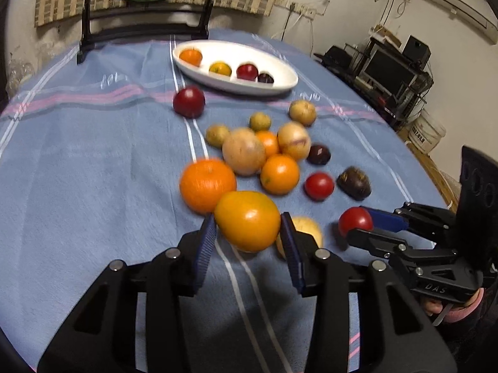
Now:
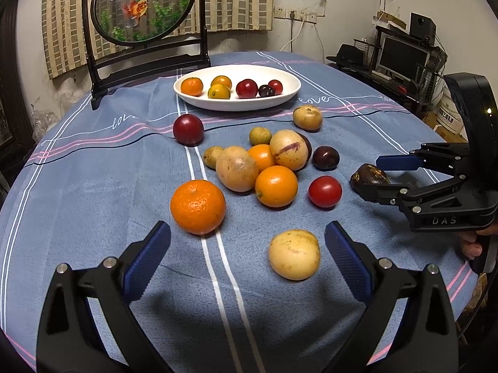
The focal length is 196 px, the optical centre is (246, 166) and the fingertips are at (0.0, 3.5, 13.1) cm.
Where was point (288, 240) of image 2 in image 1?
[302, 227]
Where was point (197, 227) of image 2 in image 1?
[209, 207]
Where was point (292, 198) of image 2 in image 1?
[292, 187]
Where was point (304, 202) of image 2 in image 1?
[300, 193]
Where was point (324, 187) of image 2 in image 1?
[320, 182]
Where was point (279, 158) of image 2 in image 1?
[287, 149]
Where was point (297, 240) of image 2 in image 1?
[307, 227]
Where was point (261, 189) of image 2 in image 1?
[269, 176]
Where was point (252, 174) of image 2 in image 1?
[262, 159]
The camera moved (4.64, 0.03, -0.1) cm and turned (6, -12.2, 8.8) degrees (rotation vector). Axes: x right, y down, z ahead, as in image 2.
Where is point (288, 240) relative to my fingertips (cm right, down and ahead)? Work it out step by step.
Same point in image 1: (302, 227)
Lens distortion: small
With the camera's turn undone = (302, 227) rotated by (-6, 12.2, -8.8) degrees = (366, 243)
Parallax in x = 366 − 288 = 78 px
Pixels from centre = 366 − 246 = 120 px
Depth = (focal length × move right − pixels from centre × move ahead) / parallax = (196 × 4.64 − 120 × (-0.1)) / 78 = (909.44 − (-12)) / 78 = 921.44 / 78 = 11.8 cm
Right of the camera ≈ 2.7 cm
Down from the camera ≈ 4.8 cm
From the fingertips = (right, down, depth) − fingertips = (2.7, 4.8, 11.8) − (0.0, 3.5, 13.1) = (2.7, 1.3, -1.3) cm
Is that point where the fingertips would close? maybe
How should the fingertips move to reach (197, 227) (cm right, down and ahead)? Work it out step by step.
Same point in image 1: (209, 207)
Lens distortion: small
With the camera's turn undone = (209, 207) rotated by (-6, 12.2, -8.8) degrees = (259, 230)
Parallax in x = 259 − 197 = 62 px
Pixels from centre = 259 − 246 = 13 px
Depth = (focal length × move right − pixels from centre × move ahead) / parallax = (196 × 4.64 − 13 × (-0.1)) / 62 = (909.44 − (-1.3)) / 62 = 910.74 / 62 = 14.7 cm
Right of the camera ≈ -3.9 cm
Down from the camera ≈ 4.9 cm
From the fingertips = (right, down, depth) − fingertips = (-3.9, 4.9, 14.7) − (0.0, 3.5, 13.1) = (-3.9, 1.4, 1.6) cm
Is that point where the fingertips would close? no
